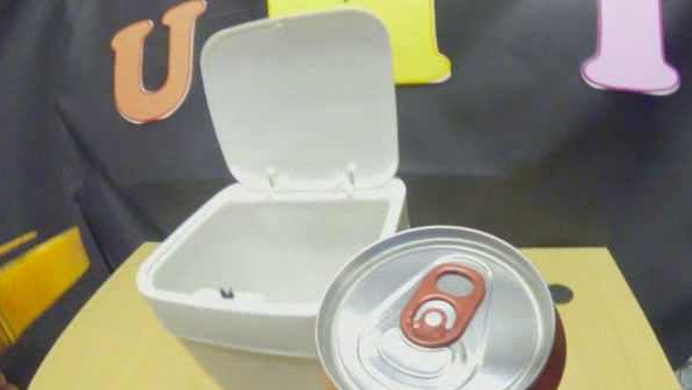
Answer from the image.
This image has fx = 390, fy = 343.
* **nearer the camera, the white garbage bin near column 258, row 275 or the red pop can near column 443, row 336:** the red pop can
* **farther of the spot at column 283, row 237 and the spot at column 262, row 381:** the spot at column 283, row 237
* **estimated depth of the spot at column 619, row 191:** 0.52 meters
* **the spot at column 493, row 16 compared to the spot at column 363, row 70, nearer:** the spot at column 363, row 70
